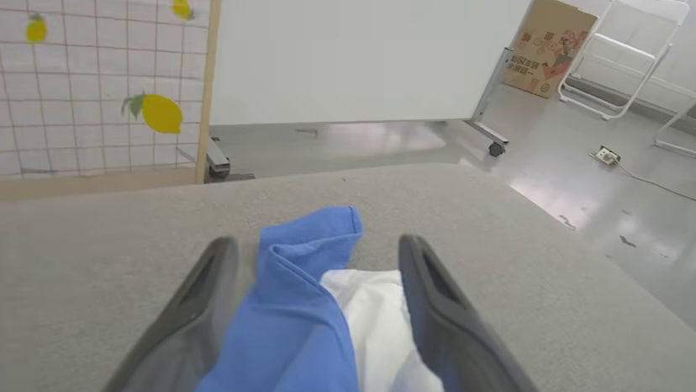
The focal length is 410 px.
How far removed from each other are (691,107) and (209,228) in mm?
3670

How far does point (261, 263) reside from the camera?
0.300 metres

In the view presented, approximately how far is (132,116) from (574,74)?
3225mm

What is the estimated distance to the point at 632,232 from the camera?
1566 millimetres

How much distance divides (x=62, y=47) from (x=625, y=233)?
1.763m

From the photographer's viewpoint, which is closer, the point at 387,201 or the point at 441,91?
the point at 387,201

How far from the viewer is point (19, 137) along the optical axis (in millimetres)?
672

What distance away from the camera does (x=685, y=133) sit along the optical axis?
2992mm

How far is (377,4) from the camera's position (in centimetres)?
112.8

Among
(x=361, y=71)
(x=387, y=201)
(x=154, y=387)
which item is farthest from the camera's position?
(x=361, y=71)

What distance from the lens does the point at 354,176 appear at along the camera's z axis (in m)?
0.515

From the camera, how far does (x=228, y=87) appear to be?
1025 millimetres

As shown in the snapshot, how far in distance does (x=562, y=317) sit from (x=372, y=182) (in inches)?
9.70

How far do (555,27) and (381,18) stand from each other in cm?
180.1

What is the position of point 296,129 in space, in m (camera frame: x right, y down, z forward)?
(-0.169, -0.217, 1.339)

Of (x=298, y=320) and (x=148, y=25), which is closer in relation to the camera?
(x=298, y=320)

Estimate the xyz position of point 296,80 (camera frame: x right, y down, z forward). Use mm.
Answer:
(-142, -317, 1128)

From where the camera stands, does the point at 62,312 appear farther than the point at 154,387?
Yes

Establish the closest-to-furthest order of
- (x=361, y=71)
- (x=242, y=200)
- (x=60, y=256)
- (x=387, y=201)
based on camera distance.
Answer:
(x=60, y=256)
(x=242, y=200)
(x=387, y=201)
(x=361, y=71)

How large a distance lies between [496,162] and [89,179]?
4.649 ft

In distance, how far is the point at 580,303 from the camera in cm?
43.2

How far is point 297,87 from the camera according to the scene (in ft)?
3.757

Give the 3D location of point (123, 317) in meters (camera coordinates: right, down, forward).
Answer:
(-0.145, 0.078, 0.245)
